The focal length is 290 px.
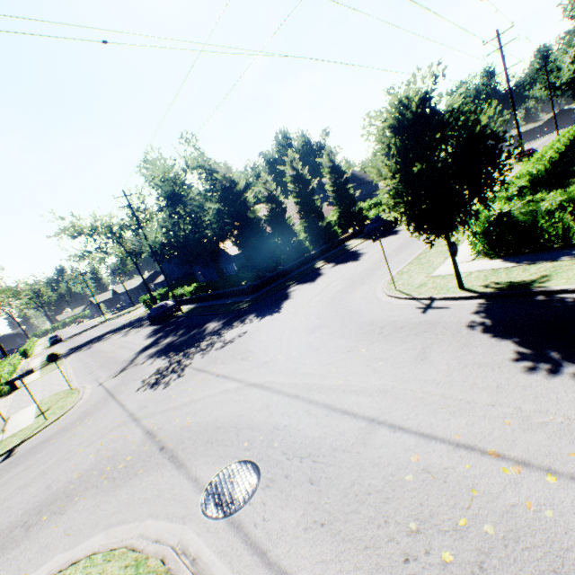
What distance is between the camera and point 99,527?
17.9 feet

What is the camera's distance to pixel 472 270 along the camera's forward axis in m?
10.2

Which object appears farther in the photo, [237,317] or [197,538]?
[237,317]

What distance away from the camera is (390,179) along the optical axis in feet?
29.0

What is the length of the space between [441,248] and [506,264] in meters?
5.07

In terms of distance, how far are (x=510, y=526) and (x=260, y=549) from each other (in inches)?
122

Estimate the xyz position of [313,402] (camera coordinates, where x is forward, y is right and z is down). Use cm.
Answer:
(662, 59, 266)

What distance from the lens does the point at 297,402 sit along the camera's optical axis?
685 centimetres

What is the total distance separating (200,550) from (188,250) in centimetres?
2482

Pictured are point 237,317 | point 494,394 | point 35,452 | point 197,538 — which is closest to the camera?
point 197,538

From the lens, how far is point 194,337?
17.0 metres

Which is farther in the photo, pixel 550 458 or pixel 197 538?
pixel 197 538

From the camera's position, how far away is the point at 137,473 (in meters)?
6.60

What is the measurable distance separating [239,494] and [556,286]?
28.5 feet

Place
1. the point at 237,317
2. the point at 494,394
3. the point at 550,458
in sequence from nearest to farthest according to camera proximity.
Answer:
the point at 550,458, the point at 494,394, the point at 237,317

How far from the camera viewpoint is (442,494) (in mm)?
3725

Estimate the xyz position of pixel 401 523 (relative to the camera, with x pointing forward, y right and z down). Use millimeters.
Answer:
(3592, 1420, 2946)

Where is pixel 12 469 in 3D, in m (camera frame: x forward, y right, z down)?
(9.43, -9.03, 5.97)

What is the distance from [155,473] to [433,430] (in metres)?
5.84

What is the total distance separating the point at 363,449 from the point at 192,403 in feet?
19.3

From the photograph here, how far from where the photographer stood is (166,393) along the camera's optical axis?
10.5 m

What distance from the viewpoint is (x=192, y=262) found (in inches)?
1107
